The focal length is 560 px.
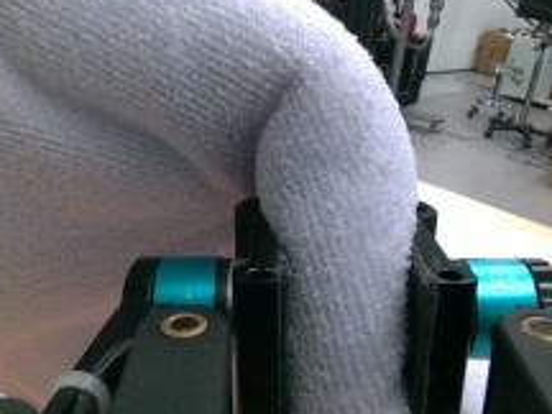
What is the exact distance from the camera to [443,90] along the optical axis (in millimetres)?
4952

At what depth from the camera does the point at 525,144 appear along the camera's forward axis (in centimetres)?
371.5

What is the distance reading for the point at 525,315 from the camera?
7.4 cm

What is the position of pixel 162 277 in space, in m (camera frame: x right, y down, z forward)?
(-0.017, 0.010, 0.082)

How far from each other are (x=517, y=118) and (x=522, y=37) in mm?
628

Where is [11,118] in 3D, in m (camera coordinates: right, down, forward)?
(-0.044, -0.015, 0.091)

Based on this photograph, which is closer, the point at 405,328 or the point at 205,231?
the point at 405,328

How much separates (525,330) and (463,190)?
2.847 meters

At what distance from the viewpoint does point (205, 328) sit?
0.232ft

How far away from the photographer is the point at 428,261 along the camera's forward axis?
0.084m

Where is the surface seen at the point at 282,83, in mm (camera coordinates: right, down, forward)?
(1, -19, 87)

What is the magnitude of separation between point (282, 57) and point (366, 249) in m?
0.032

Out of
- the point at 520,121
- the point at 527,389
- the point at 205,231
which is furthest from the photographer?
the point at 520,121

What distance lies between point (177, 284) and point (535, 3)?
412.9 cm

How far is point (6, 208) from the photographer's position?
100mm

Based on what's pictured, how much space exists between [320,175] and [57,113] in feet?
0.148

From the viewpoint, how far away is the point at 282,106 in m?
0.087

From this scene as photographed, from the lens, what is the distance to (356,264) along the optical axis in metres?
0.085

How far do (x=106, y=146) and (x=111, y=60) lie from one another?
0.016 m

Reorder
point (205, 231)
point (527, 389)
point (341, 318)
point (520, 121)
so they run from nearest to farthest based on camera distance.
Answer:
point (527, 389) < point (341, 318) < point (205, 231) < point (520, 121)

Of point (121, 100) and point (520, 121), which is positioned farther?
point (520, 121)

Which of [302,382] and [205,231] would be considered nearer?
[302,382]

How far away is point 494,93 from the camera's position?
4563mm
